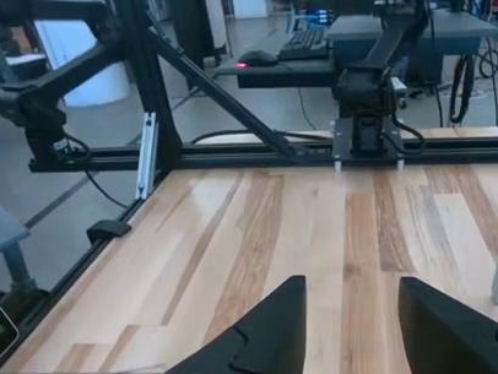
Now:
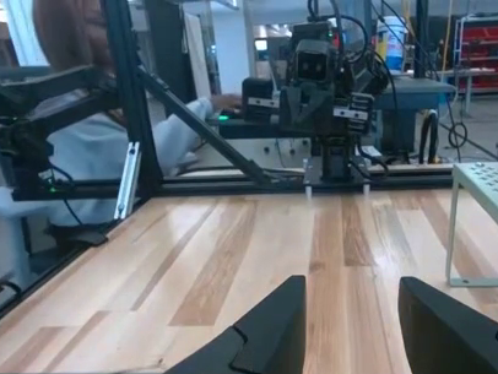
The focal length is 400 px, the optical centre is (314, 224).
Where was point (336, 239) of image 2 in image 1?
[370, 233]
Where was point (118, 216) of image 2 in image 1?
[139, 196]
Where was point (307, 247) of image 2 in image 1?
[339, 244]
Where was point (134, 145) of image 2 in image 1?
[150, 115]
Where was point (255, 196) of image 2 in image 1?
[280, 170]
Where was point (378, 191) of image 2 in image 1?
[413, 166]
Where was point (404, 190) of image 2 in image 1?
[441, 165]
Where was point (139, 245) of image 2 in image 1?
[163, 236]
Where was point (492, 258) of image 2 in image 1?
out of view
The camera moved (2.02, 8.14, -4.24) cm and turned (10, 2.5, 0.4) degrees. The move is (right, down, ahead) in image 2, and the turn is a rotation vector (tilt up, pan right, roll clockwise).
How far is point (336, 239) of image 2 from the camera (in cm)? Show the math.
In image 1: (370, 233)
Lens distortion: small
With the camera's turn undone = (370, 233) rotated by (-10, -2.5, -0.4) degrees = (353, 303)
Disparity in y = 303 − 239 = 64 px
Pixels from centre = 303 − 224 = 79 px
Depth = (focal length × move down − pixels from centre × move ahead) ÷ disparity = (400 × 8.14 − 79 × (-4.24)) ÷ 64 = (3256 − (-334.96)) ÷ 64 = 3590.96 ÷ 64 = 56.1 cm
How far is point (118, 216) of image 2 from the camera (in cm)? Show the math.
In image 1: (139, 196)
Lens distortion: small
With the camera's turn undone = (139, 196) rotated by (-10, -2.5, -0.4) degrees = (117, 267)
Disparity in y = 267 − 216 = 51 px
Pixels from centre = 267 − 224 = 43 px
Depth = (focal length × move down − pixels from centre × move ahead) ÷ disparity = (400 × 8.14 − 43 × (-4.24)) ÷ 51 = (3256 − (-182.32)) ÷ 51 = 3438.32 ÷ 51 = 67.4 cm
